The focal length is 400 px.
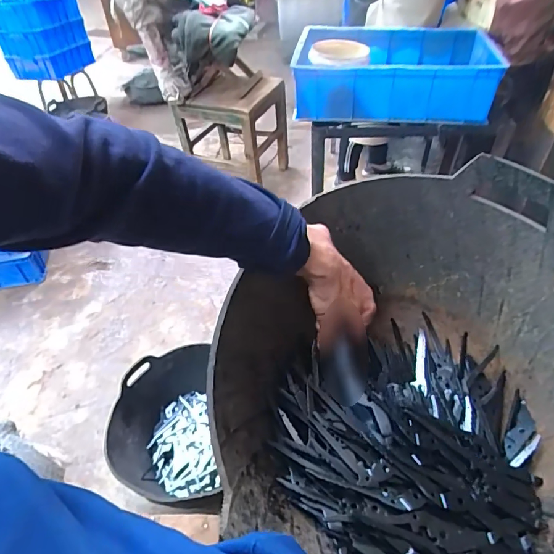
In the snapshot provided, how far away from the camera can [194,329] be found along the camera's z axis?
1536 mm

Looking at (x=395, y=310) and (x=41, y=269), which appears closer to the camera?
(x=395, y=310)

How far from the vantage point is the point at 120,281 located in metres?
1.74

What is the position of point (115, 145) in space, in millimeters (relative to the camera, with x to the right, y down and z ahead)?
(-107, -87, 262)

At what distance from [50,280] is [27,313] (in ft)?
0.73

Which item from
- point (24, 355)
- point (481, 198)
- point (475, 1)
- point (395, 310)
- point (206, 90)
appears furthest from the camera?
point (206, 90)

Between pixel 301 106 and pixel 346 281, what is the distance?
828 mm

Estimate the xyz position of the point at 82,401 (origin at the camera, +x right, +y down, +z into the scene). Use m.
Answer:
(-0.634, 0.406, 1.293)

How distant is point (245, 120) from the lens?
1736mm

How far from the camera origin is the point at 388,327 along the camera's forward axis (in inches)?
22.64

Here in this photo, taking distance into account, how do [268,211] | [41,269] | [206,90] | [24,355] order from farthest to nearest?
[206,90]
[41,269]
[24,355]
[268,211]

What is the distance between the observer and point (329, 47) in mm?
1052

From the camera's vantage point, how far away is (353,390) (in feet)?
1.54

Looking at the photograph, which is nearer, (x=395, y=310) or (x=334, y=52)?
(x=395, y=310)

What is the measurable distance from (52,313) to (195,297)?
59.5 cm

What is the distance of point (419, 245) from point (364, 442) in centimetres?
26.0

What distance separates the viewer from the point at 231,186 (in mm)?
327

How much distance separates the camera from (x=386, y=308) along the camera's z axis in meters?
0.59

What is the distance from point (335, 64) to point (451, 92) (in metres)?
0.31

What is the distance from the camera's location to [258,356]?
0.45m

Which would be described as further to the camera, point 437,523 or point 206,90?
point 206,90

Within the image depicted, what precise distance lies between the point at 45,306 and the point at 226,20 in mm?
1399

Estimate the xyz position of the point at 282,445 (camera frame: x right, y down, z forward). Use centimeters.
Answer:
(0.5, 17.2, 40.6)
